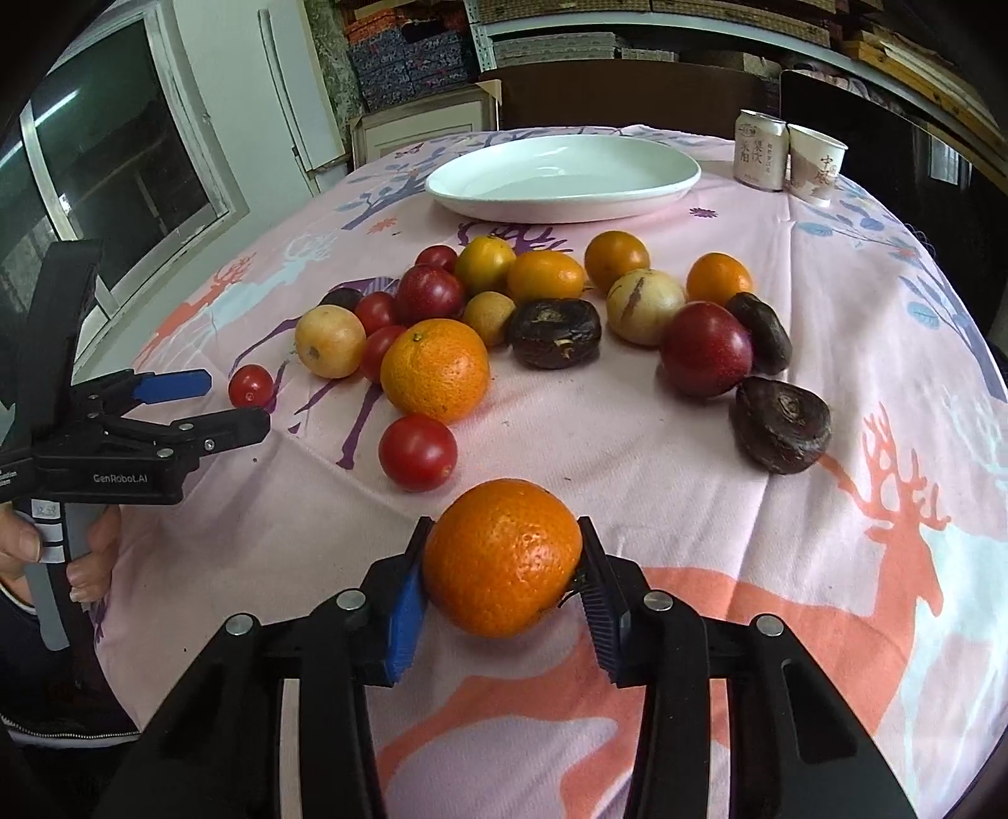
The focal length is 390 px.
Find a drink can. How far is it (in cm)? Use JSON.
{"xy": [761, 150], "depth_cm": 26.2}
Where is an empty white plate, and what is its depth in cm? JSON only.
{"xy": [561, 174], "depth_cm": 34.0}
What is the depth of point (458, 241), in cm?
27.6
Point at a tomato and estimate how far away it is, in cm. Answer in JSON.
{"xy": [418, 452], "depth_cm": 13.6}
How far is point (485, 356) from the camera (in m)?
0.158
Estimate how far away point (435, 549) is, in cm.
9.2
